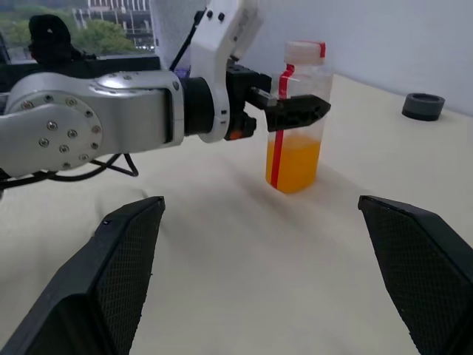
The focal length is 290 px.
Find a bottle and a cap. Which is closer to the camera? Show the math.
Bottle: at (293, 148), depth: about 30.7 cm
Cap: at (301, 52), depth: about 26.2 cm
Depths: 26.2 < 30.7
Closer: cap
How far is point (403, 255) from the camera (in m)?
0.08
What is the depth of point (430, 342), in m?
0.07
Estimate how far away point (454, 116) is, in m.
0.55
